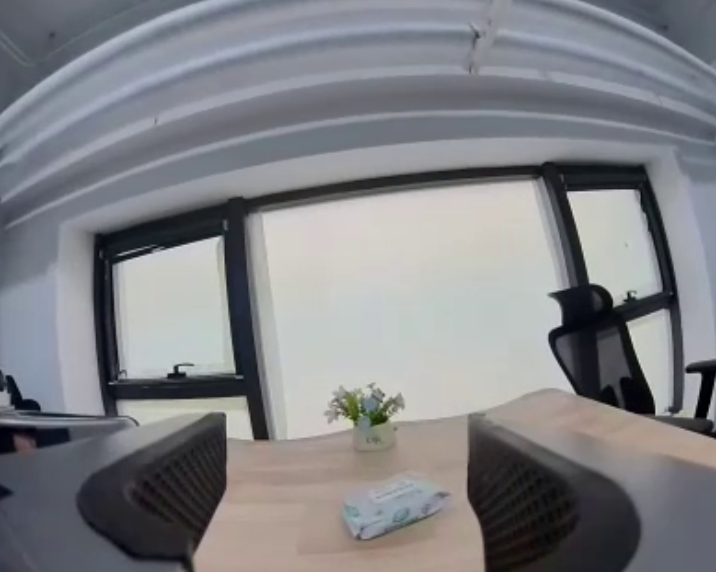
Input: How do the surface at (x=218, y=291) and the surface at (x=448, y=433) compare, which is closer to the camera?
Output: surface at (x=448, y=433)
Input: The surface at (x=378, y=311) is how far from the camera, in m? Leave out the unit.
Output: 1.30
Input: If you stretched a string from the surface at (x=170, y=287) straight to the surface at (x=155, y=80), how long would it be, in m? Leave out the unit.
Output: 0.98
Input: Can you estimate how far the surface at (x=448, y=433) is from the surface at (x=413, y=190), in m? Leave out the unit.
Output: 1.10
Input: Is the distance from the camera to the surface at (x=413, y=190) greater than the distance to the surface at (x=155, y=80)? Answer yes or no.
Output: Yes.
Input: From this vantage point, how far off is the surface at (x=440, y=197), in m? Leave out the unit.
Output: 1.38
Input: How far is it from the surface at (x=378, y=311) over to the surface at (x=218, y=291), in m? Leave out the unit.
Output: 0.79
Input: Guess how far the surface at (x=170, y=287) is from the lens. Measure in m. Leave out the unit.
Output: 1.27
